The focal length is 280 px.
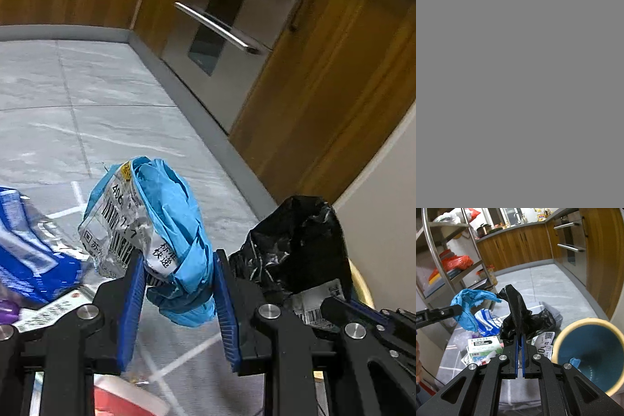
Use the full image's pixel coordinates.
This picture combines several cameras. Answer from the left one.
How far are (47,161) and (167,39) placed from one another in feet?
2.66

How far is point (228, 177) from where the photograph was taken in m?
0.94

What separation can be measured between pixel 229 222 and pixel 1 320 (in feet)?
2.15

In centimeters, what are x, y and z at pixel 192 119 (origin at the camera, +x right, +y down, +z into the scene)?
(-5.5, -34.0, 105.5)

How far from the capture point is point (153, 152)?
2.882ft

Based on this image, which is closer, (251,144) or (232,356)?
(232,356)

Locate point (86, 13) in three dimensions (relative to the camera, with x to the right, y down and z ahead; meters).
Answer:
(-0.641, -1.063, 1.166)

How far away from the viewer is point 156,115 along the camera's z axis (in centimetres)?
102.8

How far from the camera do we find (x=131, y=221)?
11.7 centimetres

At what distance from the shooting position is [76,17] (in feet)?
3.81

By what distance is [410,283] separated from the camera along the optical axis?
39.5cm

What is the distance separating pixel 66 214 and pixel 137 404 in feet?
0.86

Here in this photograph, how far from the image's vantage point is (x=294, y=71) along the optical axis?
64.2 centimetres

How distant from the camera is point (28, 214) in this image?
0.28 meters

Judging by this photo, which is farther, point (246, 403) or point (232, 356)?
point (246, 403)

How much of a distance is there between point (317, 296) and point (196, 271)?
0.13 m

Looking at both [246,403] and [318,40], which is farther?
[318,40]

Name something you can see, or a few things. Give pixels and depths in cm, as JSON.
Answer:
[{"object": "blue-and-white packet", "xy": [18, 245], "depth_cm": 25.0}, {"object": "crumpled light-blue plastic bag", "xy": [174, 231], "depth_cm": 11.3}]
